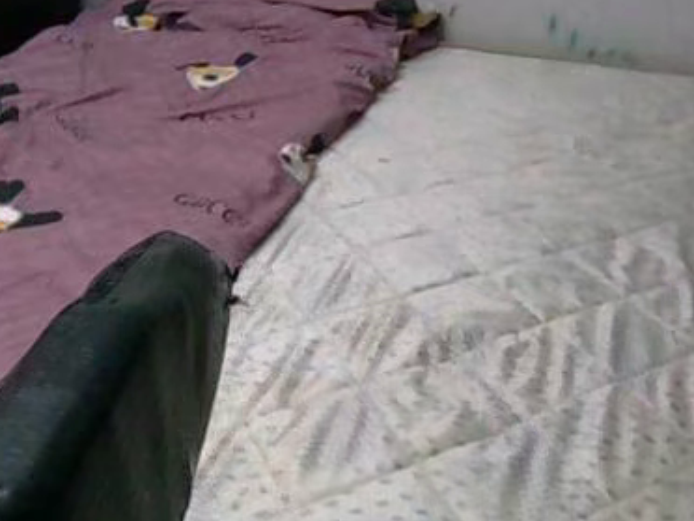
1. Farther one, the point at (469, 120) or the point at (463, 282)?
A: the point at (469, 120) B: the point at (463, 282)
A: the point at (469, 120)
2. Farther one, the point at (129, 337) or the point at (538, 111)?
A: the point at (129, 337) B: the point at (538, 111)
B: the point at (538, 111)
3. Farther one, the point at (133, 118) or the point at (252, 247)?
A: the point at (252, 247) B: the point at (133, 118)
B: the point at (133, 118)
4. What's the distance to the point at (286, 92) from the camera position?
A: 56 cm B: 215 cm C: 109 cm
C: 109 cm
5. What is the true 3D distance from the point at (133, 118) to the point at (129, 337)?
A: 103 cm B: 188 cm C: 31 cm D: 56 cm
A: 103 cm
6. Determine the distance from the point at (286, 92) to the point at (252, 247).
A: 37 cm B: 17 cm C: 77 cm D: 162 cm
A: 37 cm
